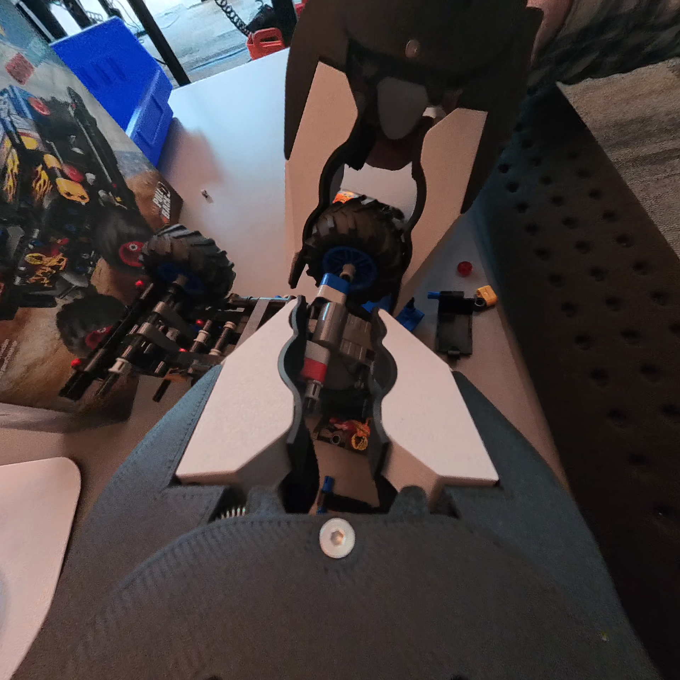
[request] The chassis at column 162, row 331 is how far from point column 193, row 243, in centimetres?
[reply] 5.8
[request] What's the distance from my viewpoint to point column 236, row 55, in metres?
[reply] 2.089
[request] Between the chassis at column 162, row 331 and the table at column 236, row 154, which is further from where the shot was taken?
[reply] table
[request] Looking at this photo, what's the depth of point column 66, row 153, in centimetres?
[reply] 21.8
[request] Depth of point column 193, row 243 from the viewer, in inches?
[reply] 6.8
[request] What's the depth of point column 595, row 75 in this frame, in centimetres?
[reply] 22.9
